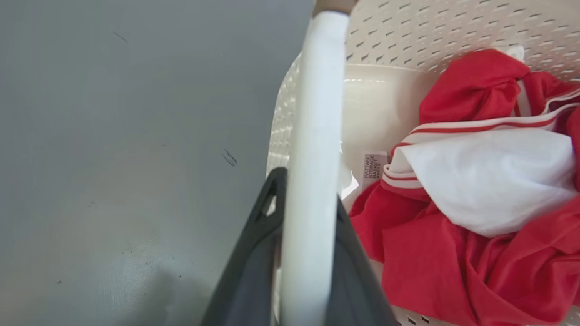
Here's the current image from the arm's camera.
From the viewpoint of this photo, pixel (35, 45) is 31.8 centimeters away.
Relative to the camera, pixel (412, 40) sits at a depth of 19.5 centimeters.
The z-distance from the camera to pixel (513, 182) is 16.9 centimeters.
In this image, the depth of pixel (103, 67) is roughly 33.9 centimeters.
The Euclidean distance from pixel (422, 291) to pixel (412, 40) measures 16.3 centimeters.
